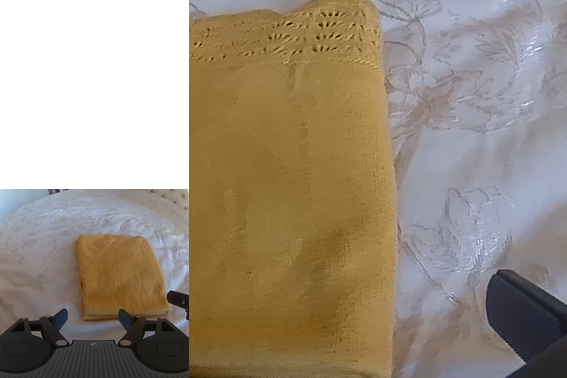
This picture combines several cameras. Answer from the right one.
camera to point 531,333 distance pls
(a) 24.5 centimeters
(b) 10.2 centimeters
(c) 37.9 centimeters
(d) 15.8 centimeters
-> (b)
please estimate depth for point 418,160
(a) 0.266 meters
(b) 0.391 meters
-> (a)
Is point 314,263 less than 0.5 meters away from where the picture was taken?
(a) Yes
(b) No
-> (a)
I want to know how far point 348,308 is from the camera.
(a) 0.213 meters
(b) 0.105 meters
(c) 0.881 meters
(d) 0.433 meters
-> (a)
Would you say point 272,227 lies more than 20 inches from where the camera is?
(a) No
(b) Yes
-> (a)
